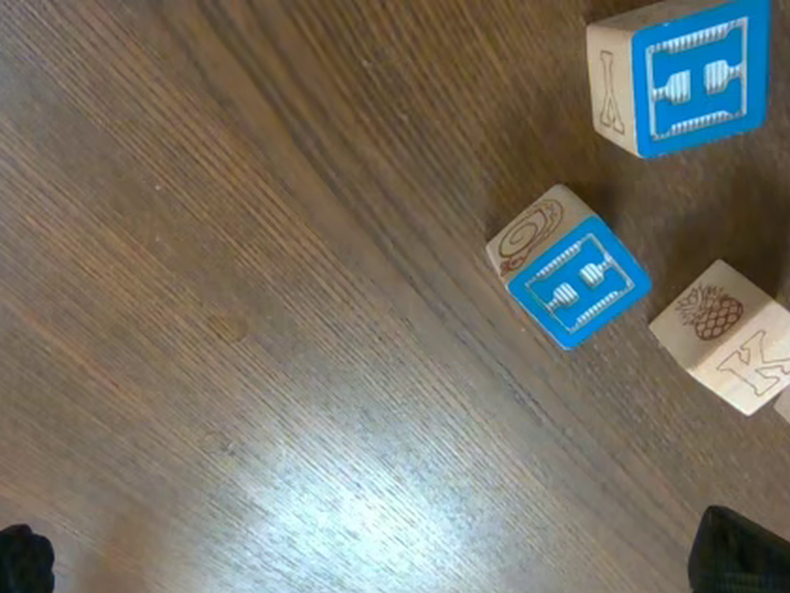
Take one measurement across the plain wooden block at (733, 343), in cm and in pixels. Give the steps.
Real span ≈ 3.0 cm
Edges: (701, 383), (771, 299)
Span in pixels = √((771 − 701)² + (383 − 299)²) = 109 px
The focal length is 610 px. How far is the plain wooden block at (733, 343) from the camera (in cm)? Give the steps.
Depth = focal length × real span / span in pixels = 610 × 3.0 / 109 = 16.8 cm
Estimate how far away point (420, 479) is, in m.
0.241
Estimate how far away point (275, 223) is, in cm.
18.9
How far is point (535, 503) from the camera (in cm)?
24.8
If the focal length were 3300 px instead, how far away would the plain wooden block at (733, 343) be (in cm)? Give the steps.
Depth = focal length × real span / span in pixels = 3300 × 3.0 / 109 = 90.8 cm
